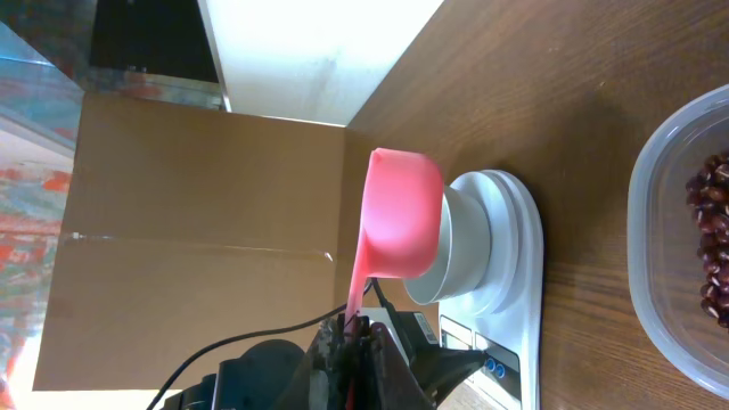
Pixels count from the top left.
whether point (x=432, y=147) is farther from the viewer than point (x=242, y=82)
no
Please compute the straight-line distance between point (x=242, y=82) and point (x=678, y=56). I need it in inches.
about 34.9 inches
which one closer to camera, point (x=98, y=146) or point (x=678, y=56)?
point (x=678, y=56)
